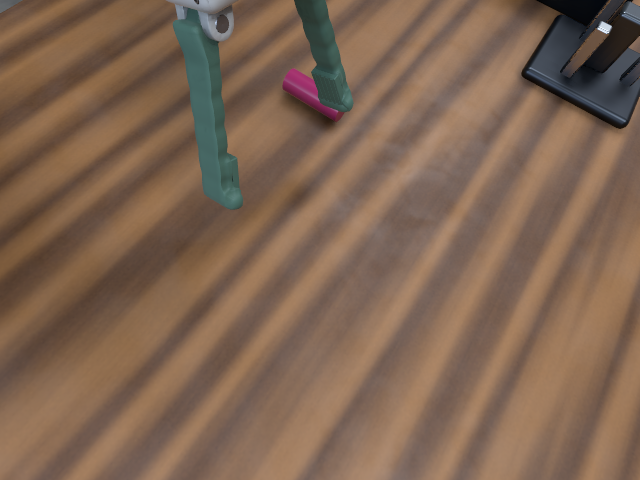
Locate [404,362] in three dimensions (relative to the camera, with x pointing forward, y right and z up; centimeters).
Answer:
(34.8, 7.2, -10.5)

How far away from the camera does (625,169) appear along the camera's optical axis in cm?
46.7

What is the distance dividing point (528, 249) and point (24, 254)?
468mm

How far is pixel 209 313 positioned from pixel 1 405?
16.1 cm

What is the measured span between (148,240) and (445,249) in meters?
0.280

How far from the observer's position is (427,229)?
405 millimetres

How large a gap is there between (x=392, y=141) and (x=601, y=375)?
298 millimetres

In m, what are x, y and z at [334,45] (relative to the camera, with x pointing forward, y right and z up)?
(0.312, 0.011, 0.149)

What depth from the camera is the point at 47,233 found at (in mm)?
361

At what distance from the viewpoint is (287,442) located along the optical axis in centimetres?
31.3

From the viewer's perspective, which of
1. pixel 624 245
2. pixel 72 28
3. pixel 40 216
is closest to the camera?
pixel 40 216

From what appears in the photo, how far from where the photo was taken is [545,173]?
451 millimetres

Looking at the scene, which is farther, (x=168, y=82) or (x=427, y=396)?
(x=168, y=82)

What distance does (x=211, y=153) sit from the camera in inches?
10.65

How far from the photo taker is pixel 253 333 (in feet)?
1.130

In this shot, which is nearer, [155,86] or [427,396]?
[427,396]

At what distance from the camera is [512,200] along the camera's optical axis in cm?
43.1

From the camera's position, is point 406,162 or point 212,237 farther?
point 406,162

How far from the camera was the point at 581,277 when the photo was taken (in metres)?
0.402

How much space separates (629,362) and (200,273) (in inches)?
15.64

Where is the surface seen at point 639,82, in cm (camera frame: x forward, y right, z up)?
(51.1, 40.1, 19.8)

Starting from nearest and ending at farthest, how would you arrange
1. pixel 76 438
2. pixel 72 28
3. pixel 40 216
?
pixel 76 438
pixel 40 216
pixel 72 28

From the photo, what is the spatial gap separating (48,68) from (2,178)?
139 millimetres
